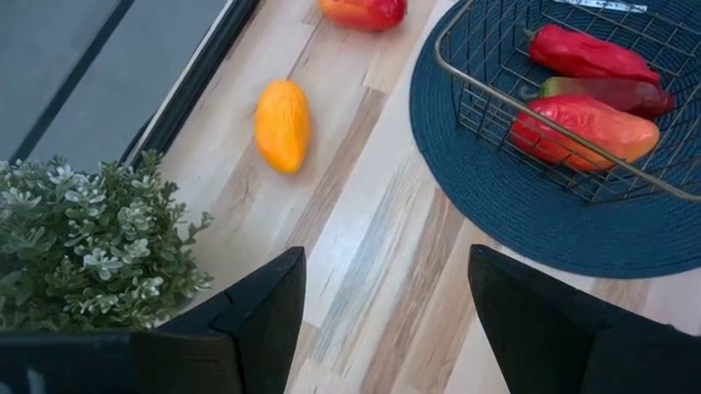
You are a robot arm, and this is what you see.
To be level with the bushy potted plant, the gripper must still advance 0.092 m.
The left-right offset of the bushy potted plant with respect to the end effector is 0.167 m to the left.
In the camera picture, the vertical way to aim at the bushy potted plant is down.
